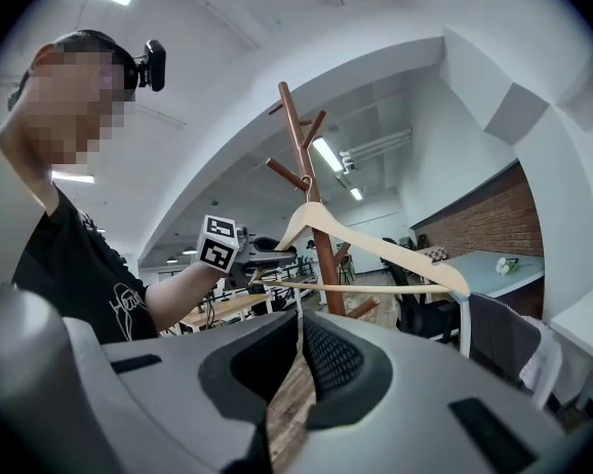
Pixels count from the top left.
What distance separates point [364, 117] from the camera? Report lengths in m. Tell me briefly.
It's about 1.95 metres away.

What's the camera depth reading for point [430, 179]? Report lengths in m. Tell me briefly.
It's roughly 1.92 metres from the lens.

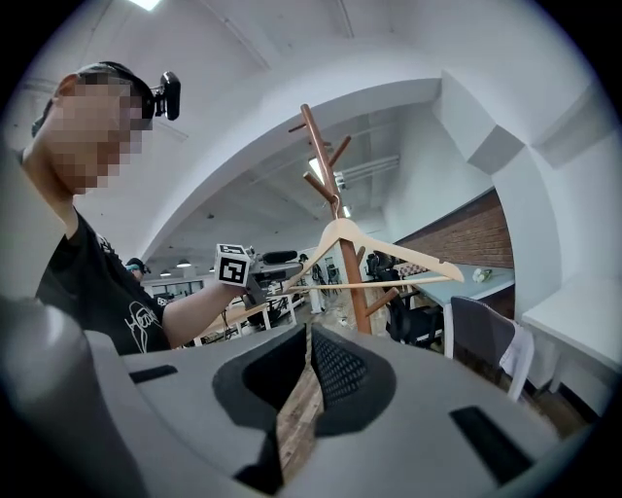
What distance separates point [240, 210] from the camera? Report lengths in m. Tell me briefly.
It's about 3.48 metres away.

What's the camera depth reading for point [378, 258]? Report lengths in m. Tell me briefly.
It's roughly 1.25 metres from the lens.

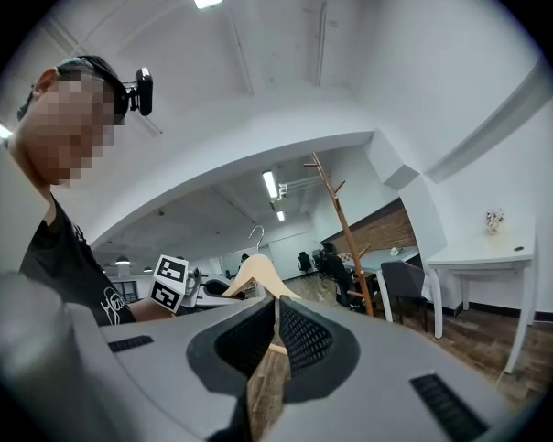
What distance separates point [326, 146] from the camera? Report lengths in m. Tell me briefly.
It's about 1.36 metres away.

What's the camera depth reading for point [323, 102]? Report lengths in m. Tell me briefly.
It's roughly 1.34 metres from the lens.

